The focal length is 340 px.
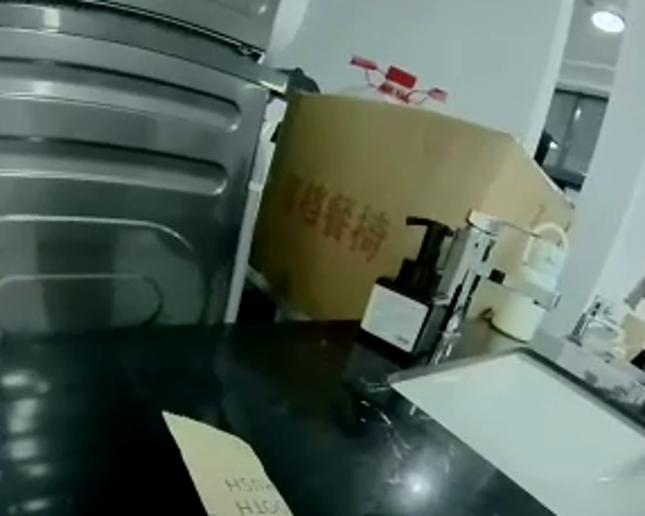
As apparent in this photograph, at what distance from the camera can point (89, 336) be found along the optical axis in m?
0.223

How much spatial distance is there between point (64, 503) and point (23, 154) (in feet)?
1.415

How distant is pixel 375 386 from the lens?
27.7cm

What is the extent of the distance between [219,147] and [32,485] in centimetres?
49.5

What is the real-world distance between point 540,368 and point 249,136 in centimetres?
61.5

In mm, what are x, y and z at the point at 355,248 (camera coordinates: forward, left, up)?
(666, -62, 18)

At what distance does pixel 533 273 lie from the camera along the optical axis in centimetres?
60.8

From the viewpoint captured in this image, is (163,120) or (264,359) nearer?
(264,359)

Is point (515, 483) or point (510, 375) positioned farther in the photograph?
point (510, 375)

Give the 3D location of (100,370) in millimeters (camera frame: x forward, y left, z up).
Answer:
(191, 149, -68)

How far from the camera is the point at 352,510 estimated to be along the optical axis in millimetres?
140

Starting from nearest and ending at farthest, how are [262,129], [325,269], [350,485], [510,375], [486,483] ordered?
[350,485] → [486,483] → [510,375] → [262,129] → [325,269]

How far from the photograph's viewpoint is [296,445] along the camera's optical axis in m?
0.179

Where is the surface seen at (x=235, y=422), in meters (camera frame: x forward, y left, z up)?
(0.183, 0.052, -0.097)

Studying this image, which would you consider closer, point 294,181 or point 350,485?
point 350,485

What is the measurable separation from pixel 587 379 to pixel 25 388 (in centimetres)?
79.5

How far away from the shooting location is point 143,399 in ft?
0.586

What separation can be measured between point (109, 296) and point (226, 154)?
0.922 ft

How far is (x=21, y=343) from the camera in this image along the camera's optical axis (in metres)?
0.187

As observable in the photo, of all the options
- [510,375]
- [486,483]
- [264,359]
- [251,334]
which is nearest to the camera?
[486,483]

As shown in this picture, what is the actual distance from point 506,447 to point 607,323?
1.684m

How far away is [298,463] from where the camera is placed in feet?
0.541

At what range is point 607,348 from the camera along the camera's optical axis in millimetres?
1284
